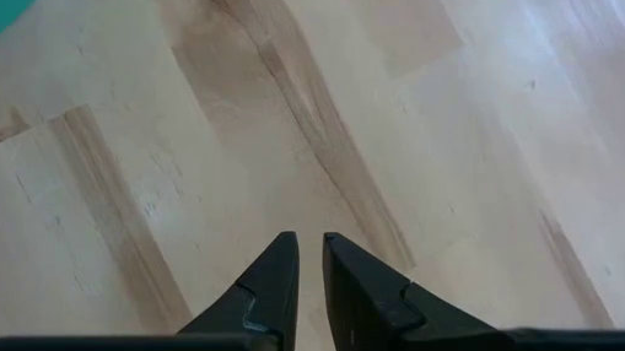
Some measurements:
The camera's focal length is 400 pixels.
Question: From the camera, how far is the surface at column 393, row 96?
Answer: 19.8 centimeters.

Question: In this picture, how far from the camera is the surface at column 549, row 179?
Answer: 20.8 centimeters.

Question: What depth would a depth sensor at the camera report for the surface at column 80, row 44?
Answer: 17.3 centimeters.

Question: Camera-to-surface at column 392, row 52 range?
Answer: 20.1 centimeters.

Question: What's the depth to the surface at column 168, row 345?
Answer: 3.4 centimeters.

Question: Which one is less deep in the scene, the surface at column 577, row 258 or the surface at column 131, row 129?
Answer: The surface at column 131, row 129.

